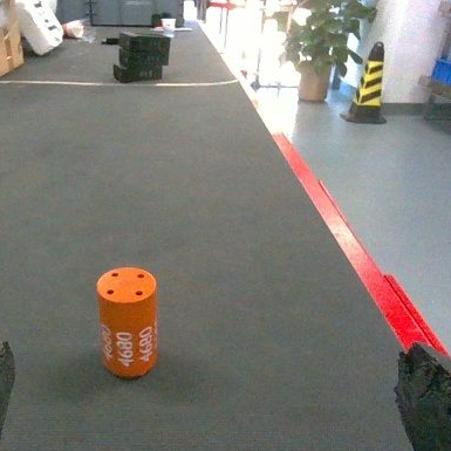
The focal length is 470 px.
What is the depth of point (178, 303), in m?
0.46
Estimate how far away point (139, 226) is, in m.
0.60
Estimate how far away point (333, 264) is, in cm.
53.1
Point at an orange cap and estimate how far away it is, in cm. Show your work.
Pixel: (125, 322)
Endpoints: (127, 267), (127, 377)
Apparent span = 377 - 267 = 110 px
Real span ~ 8.7 cm
Depth = focal length * real span / apparent span = 470 * 8.7 / 110 = 37.2 cm
